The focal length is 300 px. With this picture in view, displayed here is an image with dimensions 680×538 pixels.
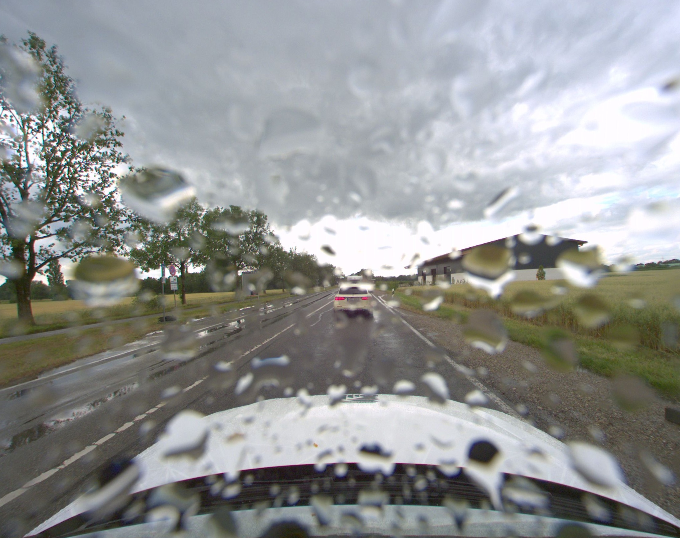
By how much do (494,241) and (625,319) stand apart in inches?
2344

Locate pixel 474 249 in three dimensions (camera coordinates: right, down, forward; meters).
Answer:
(27.91, -3.99, 61.03)

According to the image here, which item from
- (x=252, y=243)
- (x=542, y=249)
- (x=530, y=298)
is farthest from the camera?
(x=542, y=249)

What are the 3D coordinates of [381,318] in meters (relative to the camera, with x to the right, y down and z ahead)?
(1.76, 2.06, 12.34)

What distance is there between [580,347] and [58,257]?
2302cm

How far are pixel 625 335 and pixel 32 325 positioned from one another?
24815 mm

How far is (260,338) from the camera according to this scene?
849 centimetres

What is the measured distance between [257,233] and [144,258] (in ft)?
59.9

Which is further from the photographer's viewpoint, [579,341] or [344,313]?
[344,313]

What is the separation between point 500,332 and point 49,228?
67.0 feet

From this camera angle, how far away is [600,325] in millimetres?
8292

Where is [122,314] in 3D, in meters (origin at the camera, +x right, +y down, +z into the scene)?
(-15.59, 3.25, 21.88)

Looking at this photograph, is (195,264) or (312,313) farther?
(195,264)

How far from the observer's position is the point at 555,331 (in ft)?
28.6

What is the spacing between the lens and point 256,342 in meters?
7.95

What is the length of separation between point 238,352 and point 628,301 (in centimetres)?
1094

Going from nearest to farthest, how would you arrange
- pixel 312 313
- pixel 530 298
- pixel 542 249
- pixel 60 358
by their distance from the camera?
pixel 60 358, pixel 530 298, pixel 312 313, pixel 542 249

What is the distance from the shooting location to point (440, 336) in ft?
27.6

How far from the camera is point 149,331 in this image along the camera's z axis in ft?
41.0

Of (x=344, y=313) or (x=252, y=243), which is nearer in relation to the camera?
(x=344, y=313)

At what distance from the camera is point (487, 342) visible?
7521mm

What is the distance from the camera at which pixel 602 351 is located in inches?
245

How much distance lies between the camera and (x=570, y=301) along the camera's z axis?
386 inches
